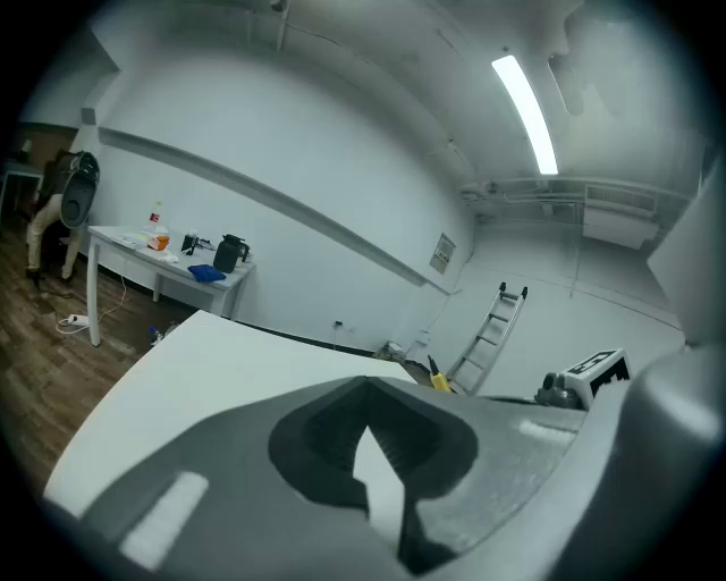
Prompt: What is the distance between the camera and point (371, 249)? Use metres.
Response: ~1.96 m

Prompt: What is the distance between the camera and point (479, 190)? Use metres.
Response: ~2.00 m

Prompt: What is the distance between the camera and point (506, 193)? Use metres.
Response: ~1.82 m

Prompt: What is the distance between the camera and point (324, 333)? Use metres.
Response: ~1.99 m

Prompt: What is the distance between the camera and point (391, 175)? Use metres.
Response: ~1.75 m

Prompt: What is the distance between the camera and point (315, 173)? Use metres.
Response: ~1.44 m

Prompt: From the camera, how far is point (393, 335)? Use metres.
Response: ~2.45 m

